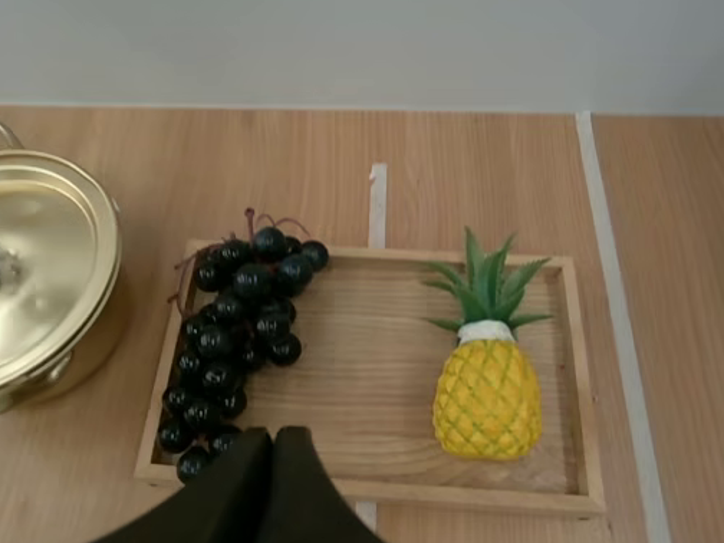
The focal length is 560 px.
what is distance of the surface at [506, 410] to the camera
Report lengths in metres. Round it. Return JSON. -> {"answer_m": 0.28}
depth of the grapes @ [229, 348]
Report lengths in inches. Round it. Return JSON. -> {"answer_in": 12}
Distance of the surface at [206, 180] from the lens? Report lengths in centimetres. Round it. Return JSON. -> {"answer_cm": 44}
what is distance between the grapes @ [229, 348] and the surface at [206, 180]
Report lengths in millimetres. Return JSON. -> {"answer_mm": 179}
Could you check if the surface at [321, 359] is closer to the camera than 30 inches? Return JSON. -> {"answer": true}
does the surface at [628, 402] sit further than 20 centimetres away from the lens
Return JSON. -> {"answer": true}
